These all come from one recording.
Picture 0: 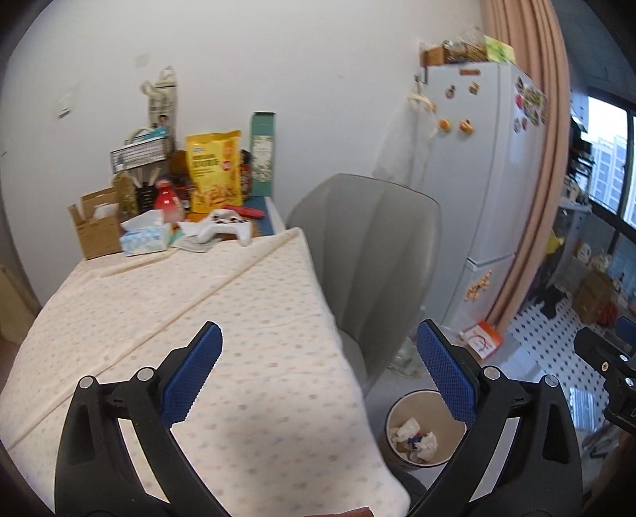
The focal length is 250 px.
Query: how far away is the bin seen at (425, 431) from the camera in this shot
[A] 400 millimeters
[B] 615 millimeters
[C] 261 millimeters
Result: B
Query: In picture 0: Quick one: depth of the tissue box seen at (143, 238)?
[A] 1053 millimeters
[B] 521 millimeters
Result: B
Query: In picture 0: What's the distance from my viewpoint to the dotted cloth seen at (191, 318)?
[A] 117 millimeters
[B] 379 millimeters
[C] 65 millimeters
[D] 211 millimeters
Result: B
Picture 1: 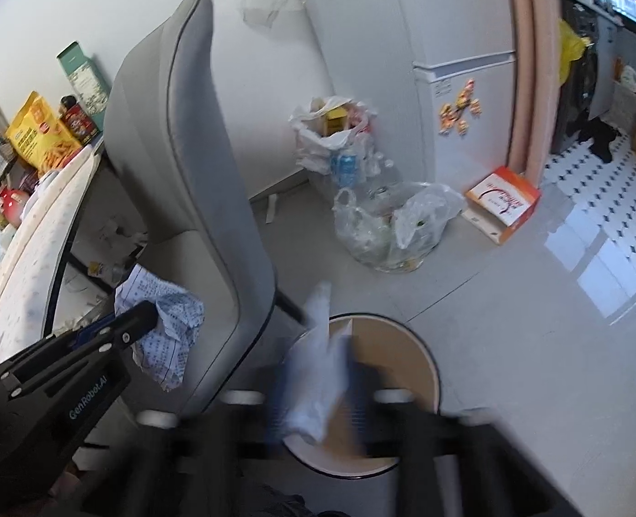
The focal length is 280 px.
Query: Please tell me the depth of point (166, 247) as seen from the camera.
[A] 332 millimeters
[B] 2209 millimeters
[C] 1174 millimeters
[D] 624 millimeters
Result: D
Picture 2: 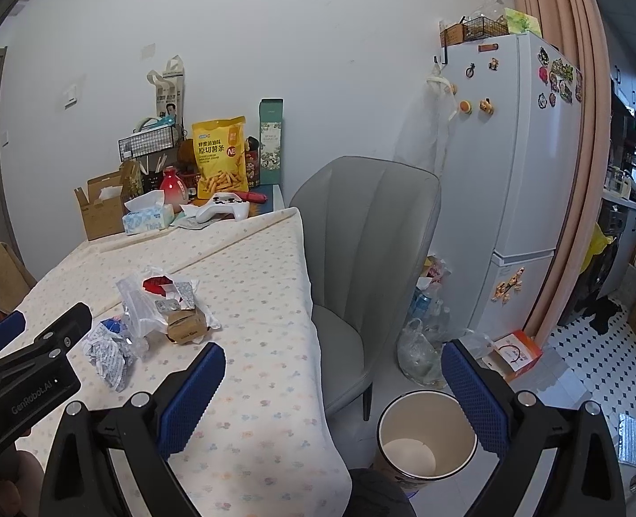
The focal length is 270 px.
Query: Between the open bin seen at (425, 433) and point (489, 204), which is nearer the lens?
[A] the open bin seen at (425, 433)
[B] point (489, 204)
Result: A
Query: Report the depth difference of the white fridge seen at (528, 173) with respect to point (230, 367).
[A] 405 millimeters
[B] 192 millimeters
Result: A
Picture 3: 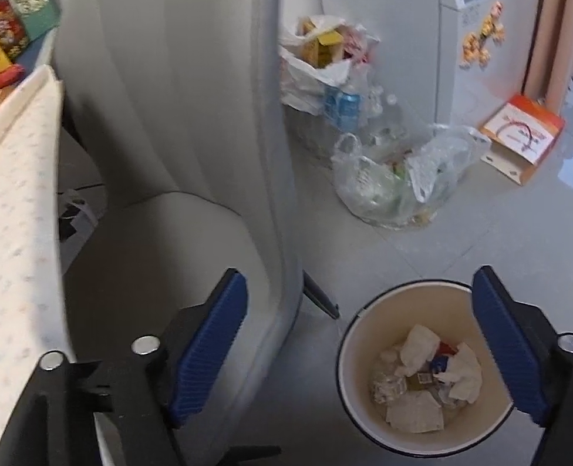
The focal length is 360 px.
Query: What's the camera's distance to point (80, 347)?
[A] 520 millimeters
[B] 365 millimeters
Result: A
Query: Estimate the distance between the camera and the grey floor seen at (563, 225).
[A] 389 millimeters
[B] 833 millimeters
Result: B
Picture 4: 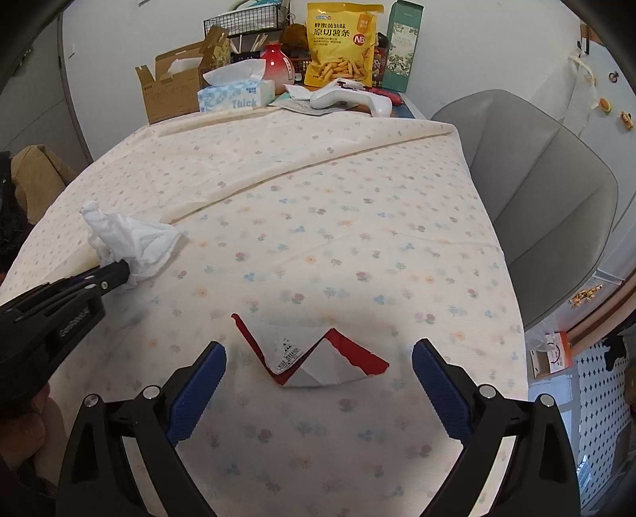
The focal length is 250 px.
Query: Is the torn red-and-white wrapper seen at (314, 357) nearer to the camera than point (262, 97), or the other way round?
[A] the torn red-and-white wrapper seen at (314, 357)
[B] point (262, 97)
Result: A
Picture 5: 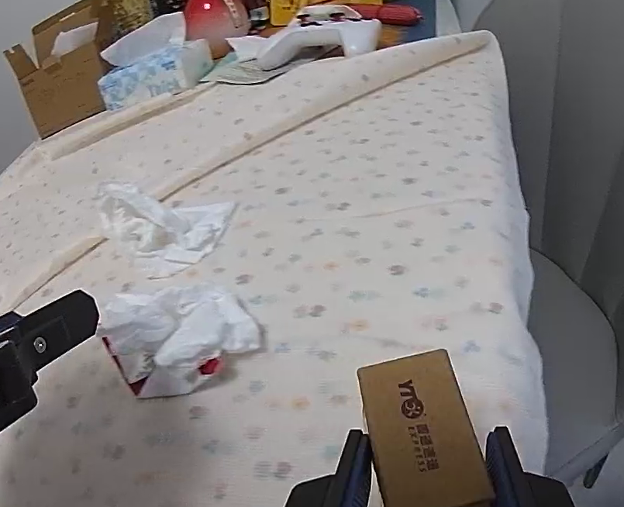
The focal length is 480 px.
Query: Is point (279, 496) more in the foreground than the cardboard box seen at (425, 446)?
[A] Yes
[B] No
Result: B
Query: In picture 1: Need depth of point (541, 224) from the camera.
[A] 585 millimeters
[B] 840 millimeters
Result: B
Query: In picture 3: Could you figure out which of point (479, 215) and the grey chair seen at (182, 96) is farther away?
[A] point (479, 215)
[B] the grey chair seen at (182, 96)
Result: A
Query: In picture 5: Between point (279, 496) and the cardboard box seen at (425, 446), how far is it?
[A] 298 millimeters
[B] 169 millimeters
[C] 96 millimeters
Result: C
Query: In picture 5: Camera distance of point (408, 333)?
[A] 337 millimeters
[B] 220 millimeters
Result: B
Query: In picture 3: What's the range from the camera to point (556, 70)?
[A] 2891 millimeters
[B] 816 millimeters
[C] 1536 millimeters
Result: B
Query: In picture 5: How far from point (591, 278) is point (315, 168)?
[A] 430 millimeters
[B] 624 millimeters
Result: A
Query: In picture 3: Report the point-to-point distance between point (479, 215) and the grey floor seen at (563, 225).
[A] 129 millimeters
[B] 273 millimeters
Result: B
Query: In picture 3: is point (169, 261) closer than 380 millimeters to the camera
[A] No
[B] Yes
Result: A
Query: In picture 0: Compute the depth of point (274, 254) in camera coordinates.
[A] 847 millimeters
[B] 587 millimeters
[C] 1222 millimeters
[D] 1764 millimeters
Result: B
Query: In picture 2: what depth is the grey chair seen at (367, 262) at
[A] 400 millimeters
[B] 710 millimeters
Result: B
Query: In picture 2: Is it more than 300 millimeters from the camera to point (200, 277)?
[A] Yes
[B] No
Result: A
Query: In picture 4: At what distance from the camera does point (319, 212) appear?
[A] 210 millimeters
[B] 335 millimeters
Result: A
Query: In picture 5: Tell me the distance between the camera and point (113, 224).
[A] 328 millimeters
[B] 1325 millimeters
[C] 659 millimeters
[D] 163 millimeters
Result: A
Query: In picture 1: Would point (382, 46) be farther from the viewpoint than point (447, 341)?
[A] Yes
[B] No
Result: B
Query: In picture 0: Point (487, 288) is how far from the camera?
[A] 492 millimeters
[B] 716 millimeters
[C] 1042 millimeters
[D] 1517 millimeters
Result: C
